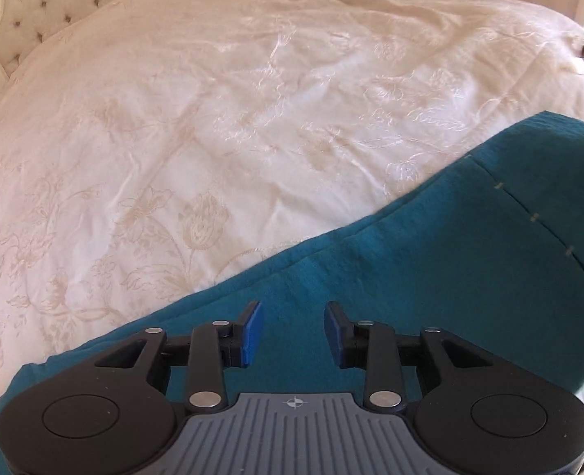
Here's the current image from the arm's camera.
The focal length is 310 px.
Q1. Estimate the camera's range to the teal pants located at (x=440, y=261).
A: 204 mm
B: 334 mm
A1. A

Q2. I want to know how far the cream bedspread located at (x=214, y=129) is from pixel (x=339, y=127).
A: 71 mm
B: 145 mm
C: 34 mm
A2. B

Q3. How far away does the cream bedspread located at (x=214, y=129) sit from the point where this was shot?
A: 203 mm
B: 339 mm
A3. B

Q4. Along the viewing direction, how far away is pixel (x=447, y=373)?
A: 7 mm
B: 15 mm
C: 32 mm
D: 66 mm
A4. D

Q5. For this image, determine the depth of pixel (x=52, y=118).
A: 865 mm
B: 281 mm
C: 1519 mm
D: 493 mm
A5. D

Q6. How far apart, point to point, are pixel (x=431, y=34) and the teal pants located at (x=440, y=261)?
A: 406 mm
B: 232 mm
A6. A

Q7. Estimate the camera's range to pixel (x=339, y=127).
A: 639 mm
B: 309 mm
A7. B

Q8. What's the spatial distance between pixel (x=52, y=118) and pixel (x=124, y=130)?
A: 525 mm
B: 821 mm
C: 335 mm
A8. C

